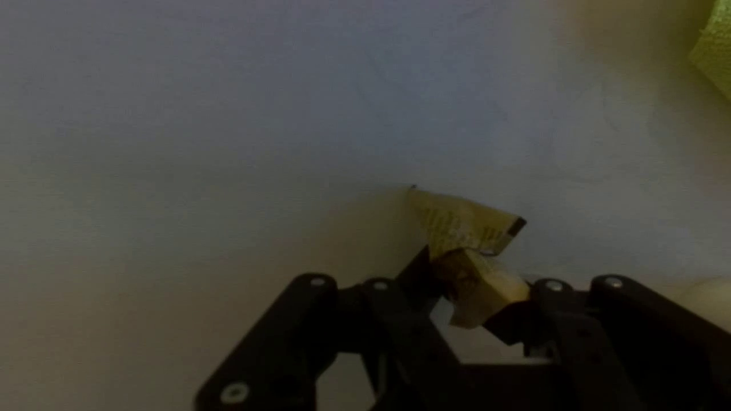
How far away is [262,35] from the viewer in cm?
14.7

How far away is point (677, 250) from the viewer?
0.17 metres

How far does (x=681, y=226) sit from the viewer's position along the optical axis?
6.60 inches

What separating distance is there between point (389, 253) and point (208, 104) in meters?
0.09

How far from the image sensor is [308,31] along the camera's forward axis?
0.15m

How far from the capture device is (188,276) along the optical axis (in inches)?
6.38

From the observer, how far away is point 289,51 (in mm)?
149

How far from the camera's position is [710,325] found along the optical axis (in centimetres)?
10.5

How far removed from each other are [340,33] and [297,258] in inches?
3.33

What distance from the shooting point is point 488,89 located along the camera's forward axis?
0.15 m

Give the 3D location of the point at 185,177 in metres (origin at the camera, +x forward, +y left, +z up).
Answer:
(0.155, 0.067, 0.011)

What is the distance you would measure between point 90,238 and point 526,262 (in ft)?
0.55

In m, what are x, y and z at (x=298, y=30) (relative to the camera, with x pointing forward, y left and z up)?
(0.148, 0.024, 0.063)

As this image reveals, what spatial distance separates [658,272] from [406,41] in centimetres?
13.7

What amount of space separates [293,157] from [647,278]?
5.94 inches

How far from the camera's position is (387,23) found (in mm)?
148

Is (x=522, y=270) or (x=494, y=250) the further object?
(x=522, y=270)

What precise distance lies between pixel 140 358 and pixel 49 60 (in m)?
0.12

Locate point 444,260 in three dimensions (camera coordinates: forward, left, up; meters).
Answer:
(0.143, -0.026, -0.018)
